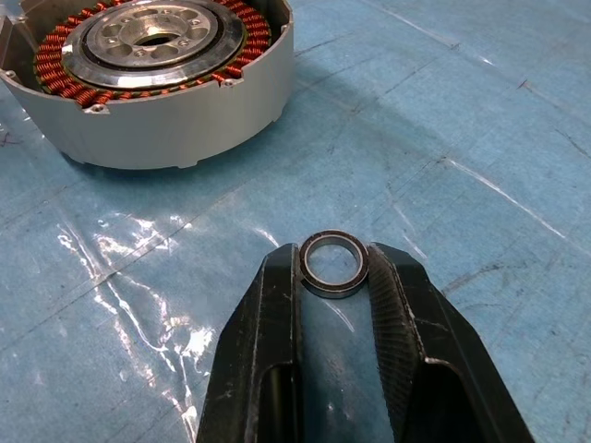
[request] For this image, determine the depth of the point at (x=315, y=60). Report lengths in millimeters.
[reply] It's roughly 169 millimeters from the lens.
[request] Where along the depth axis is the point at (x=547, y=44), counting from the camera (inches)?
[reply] I'd estimate 7.1 inches.
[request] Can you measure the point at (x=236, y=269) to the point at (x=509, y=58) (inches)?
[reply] Around 6.5 inches, point to point.
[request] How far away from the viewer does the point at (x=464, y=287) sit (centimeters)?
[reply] It's 10.5 centimeters away.
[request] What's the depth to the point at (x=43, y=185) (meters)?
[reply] It's roughly 0.127 meters from the lens.
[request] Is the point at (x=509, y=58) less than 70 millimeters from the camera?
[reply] no
